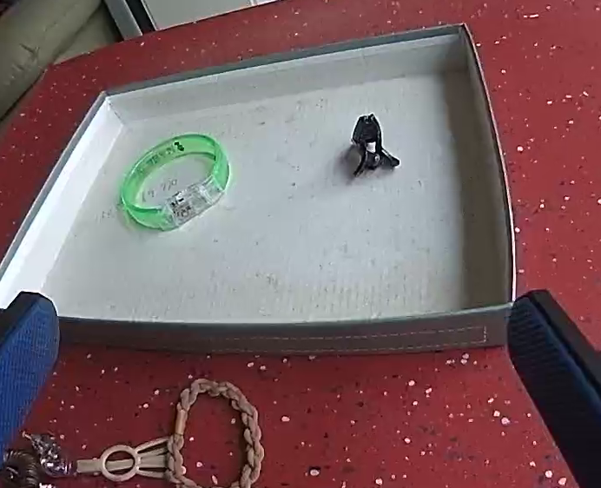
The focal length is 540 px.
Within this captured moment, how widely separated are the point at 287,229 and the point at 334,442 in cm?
12.3

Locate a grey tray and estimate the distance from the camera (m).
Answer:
[295,332], 0.225 m

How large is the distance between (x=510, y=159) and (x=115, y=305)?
0.787 feet

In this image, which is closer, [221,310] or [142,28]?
[221,310]

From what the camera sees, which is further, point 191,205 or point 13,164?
point 13,164

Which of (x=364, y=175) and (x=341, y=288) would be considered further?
(x=364, y=175)

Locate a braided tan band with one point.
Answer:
(216, 438)

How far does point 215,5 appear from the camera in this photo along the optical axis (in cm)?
108.7

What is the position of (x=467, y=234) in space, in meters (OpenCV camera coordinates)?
(0.083, -0.003, 0.259)

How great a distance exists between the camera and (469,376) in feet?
0.718

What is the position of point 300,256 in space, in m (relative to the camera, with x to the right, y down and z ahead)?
(0.000, 0.007, 0.283)

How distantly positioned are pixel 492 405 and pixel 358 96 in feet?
0.737

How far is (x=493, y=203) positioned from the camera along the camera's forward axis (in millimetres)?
260

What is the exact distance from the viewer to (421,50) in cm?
33.2

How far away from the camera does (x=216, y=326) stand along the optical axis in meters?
0.230

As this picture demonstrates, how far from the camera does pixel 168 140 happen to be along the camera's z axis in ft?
1.175

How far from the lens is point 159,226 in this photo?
322 millimetres

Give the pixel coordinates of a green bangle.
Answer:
(175, 180)

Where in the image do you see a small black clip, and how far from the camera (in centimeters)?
(368, 145), 29.6 centimeters

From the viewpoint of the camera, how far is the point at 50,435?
253 millimetres
